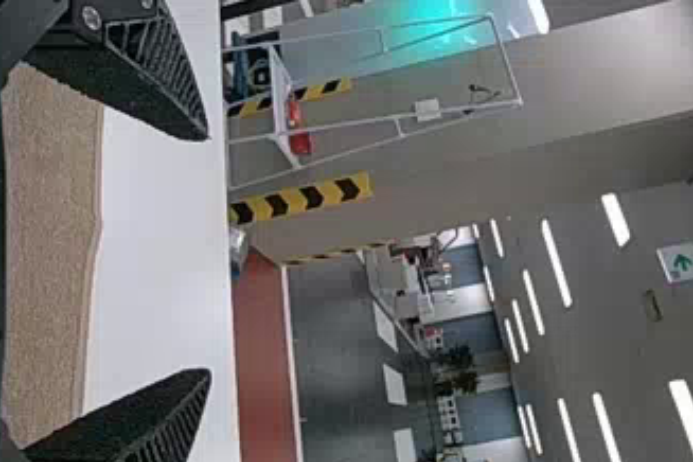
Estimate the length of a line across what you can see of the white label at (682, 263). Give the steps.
True size ≈ 23.6 cm
Edge pixels: (678, 244), (687, 281)
Size in pixels = √((687 - 678)² + (281 - 244)²) = 38 px
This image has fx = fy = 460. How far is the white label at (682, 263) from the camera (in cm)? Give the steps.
Depth = focal length × true size / size in pixels = 460 × 23.6 / 38 = 285.7 cm
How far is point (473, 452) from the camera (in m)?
13.115
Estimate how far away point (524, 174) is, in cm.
247.5
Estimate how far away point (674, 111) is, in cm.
216.4
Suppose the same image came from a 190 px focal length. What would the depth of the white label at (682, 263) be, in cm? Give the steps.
Depth = focal length × true size / size in pixels = 190 × 23.6 / 38 = 118.0 cm
